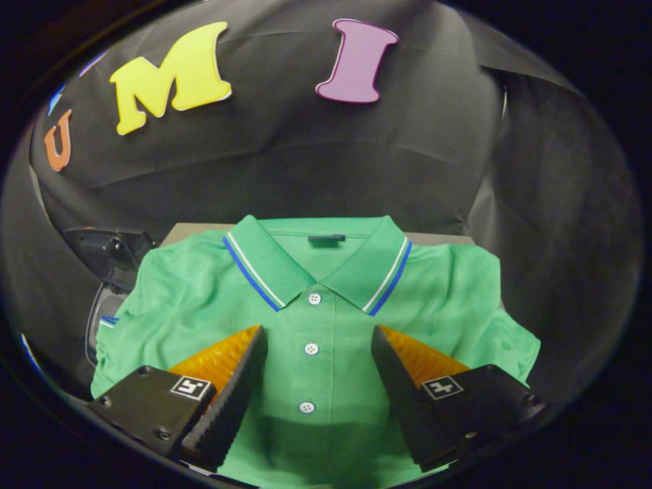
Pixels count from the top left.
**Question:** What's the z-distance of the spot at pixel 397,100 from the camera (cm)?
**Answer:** 35.6

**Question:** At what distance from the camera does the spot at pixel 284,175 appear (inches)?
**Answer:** 20.8

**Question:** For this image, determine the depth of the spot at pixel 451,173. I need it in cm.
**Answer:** 44.8

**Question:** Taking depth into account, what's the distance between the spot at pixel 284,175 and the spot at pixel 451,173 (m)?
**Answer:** 0.421

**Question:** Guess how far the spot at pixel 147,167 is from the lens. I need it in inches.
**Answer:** 17.0

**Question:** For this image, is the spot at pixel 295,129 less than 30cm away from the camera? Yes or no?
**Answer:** no

